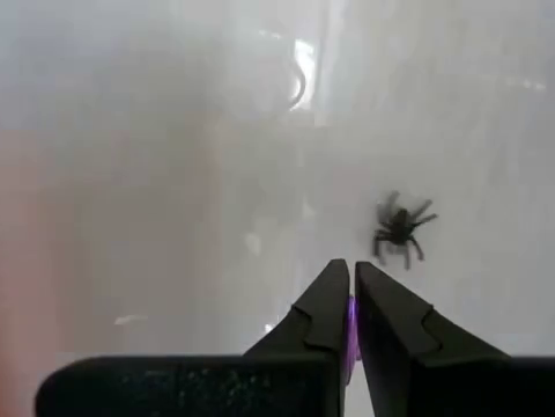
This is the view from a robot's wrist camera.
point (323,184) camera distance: 6.0 inches.
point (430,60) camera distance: 5.7 inches.
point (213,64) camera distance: 5.3 inches.
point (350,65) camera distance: 5.5 inches.
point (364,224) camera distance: 6.3 inches.
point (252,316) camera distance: 6.4 inches.
